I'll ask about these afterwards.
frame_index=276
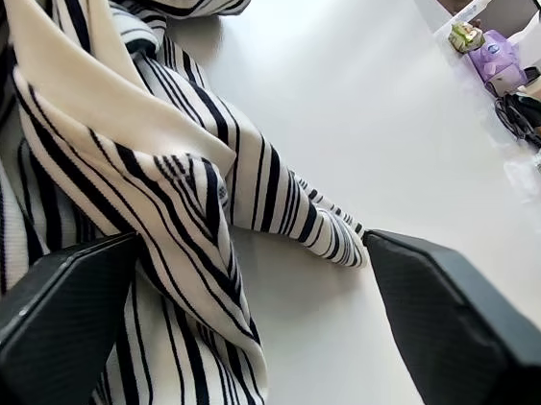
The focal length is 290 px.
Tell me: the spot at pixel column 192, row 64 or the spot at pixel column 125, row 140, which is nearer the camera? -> the spot at pixel column 125, row 140
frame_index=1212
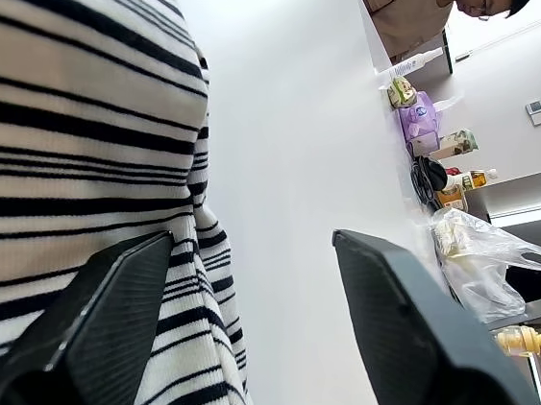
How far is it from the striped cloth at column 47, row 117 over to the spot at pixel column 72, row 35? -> 2.1 cm
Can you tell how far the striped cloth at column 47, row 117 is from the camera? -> 7.2 cm
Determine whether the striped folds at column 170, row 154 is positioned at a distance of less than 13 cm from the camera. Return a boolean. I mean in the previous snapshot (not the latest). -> true
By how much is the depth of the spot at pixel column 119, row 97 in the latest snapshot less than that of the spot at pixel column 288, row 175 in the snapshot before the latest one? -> 6.1 cm
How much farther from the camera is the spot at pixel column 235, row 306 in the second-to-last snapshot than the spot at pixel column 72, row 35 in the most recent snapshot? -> 2.4 cm
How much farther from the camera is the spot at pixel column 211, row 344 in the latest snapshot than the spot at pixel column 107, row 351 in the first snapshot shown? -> 2.0 cm
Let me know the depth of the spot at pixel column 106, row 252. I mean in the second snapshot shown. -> 7.7 cm
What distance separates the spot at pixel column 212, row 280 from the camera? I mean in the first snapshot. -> 9.2 cm
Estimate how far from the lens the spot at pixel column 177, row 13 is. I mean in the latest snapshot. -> 9.5 cm
